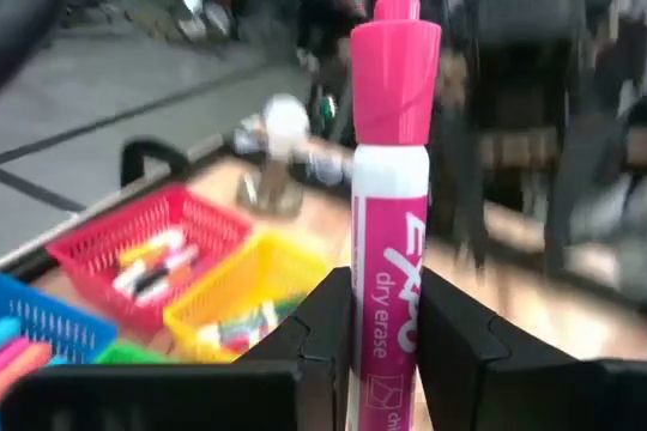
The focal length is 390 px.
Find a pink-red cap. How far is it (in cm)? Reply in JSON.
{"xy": [394, 42], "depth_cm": 7.2}
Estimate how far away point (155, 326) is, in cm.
33.7
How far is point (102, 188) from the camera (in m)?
1.815
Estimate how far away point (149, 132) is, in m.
2.380
